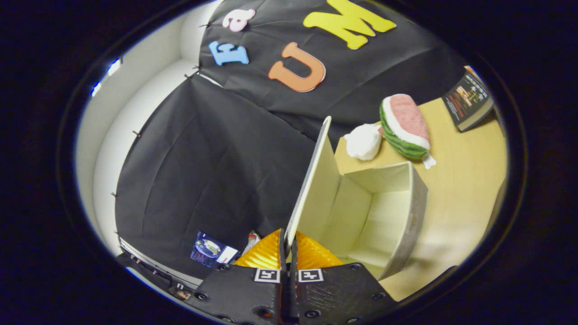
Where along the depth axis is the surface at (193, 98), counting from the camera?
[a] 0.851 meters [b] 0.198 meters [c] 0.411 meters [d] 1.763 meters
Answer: a
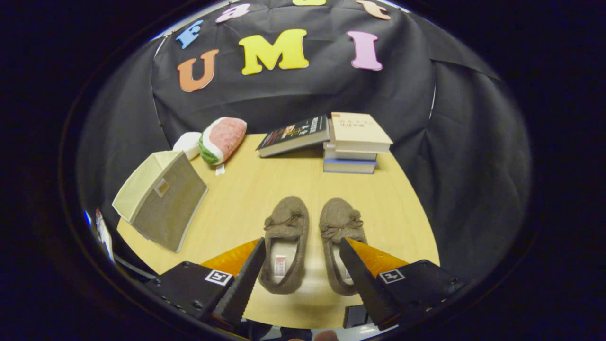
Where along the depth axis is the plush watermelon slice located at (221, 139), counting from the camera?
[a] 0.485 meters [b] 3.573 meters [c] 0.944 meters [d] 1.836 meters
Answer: a
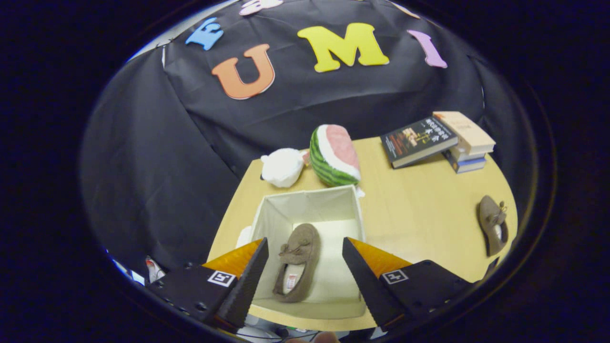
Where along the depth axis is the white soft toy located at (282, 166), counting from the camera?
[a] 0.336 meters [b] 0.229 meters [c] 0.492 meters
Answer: c
